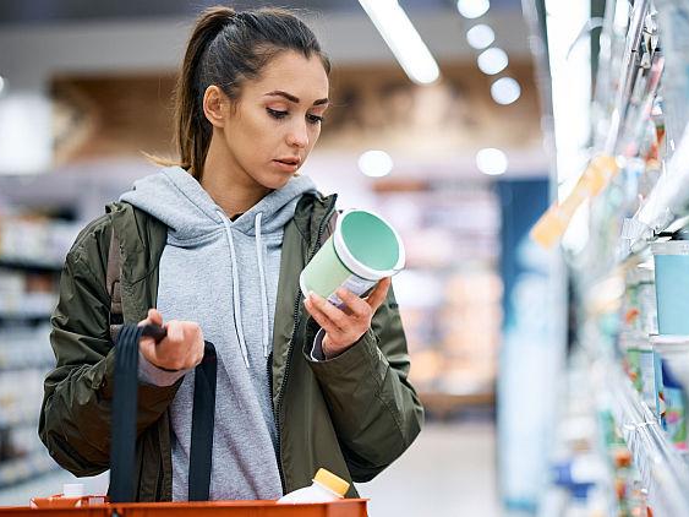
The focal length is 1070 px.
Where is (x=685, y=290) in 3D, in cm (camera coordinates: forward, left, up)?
(141, -45, -4)

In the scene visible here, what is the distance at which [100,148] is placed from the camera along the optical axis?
9784 mm

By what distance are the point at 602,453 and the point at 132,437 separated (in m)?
2.55

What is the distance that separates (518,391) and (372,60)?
342cm

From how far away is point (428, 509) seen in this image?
279 inches

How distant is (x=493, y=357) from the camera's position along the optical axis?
43.8ft

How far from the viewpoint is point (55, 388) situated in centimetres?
164

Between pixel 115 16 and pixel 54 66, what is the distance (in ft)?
3.54

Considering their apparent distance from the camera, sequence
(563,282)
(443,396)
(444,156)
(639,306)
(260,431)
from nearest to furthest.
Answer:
(260,431), (639,306), (563,282), (444,156), (443,396)

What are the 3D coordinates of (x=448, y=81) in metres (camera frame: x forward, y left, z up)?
(9.50, -0.92, 1.57)

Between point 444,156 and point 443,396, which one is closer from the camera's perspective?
point 444,156

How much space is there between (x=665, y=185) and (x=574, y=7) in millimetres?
2367

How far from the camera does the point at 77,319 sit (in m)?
1.63

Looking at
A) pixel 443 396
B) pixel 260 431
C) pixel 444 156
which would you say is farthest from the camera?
pixel 443 396

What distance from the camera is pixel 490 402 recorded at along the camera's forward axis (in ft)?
43.8

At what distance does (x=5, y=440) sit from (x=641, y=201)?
251 inches

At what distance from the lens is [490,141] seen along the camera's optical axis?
9498mm

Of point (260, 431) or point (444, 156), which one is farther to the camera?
point (444, 156)

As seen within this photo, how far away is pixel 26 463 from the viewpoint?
7757mm

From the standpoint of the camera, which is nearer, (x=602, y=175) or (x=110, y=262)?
(x=110, y=262)

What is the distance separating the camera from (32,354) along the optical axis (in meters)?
7.97

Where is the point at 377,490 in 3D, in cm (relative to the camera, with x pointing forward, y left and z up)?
(800, -25, -173)

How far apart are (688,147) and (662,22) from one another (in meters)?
0.22
